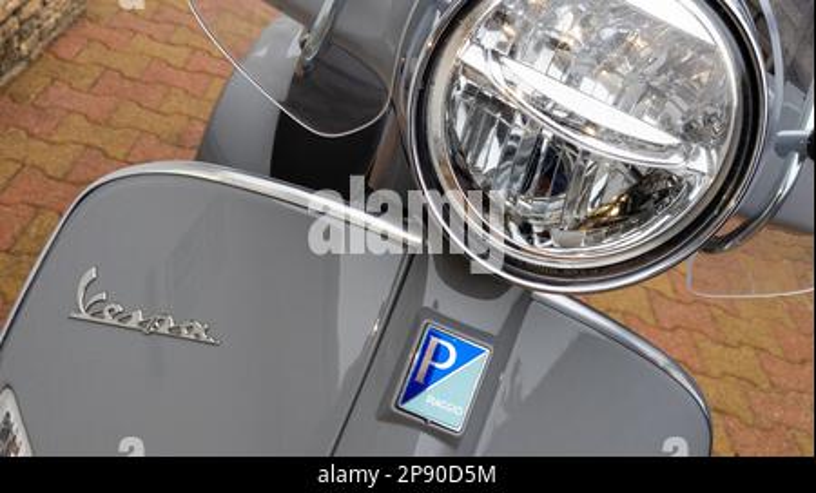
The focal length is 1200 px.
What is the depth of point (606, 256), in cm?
171.4
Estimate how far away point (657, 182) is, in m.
1.698
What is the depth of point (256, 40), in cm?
186.3
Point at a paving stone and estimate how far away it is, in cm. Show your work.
Position in the image: (97, 136)
Edges: (58, 127), (133, 144)
Apparent size = √((133 - 58)² + (144 - 127)²) = 77 px
Physical size ≈ 16.0 cm
Distance = focal length · physical size / apparent size = 1200 · 16.0 / 77 = 249.4 cm
